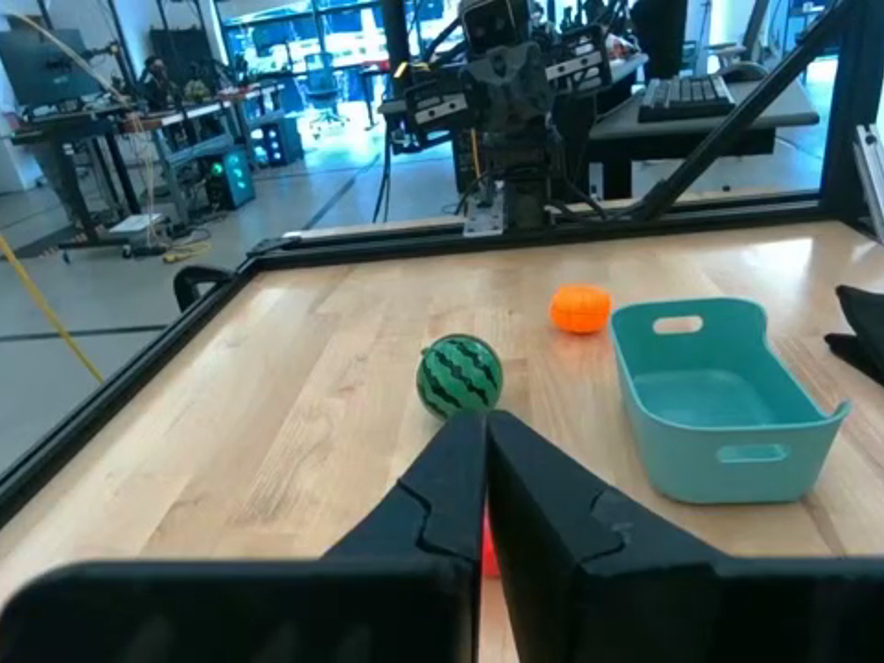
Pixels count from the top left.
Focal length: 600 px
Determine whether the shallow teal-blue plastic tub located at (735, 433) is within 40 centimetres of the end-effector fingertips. Yes.
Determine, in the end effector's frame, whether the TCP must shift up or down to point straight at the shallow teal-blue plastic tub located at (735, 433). Down.
